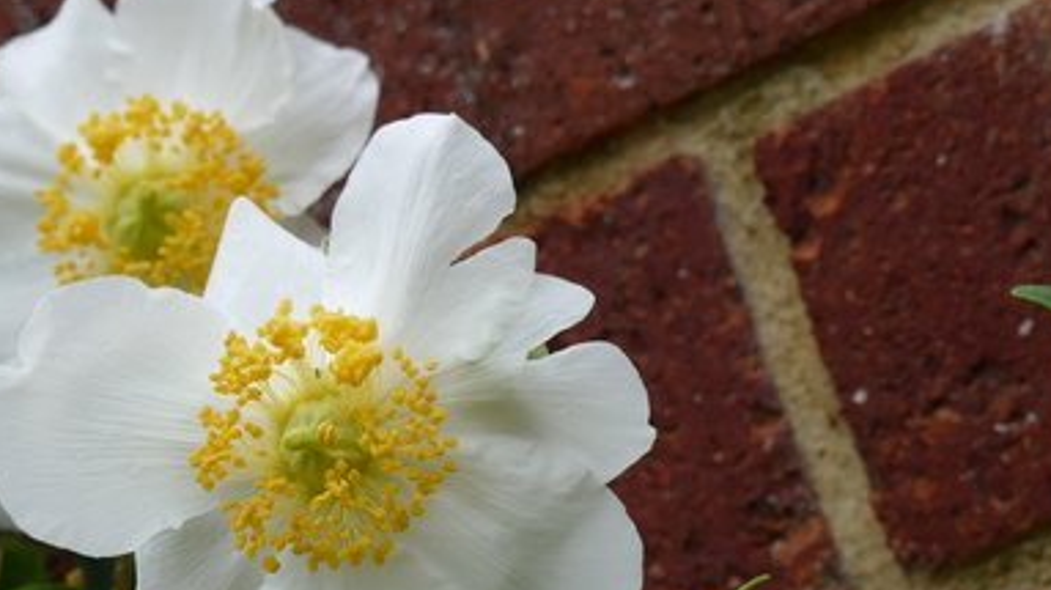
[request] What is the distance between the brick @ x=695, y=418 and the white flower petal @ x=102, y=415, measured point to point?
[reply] 4.5 inches
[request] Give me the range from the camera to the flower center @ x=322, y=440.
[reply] 17.6 inches
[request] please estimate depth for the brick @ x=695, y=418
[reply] 21.1 inches
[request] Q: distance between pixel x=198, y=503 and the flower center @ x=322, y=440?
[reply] 0.7 inches
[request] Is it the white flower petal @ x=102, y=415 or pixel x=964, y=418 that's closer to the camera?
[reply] the white flower petal @ x=102, y=415
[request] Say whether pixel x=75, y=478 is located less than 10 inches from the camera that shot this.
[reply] no
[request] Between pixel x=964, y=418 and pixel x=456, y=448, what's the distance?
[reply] 3.8 inches
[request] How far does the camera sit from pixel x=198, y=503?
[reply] 18.0 inches
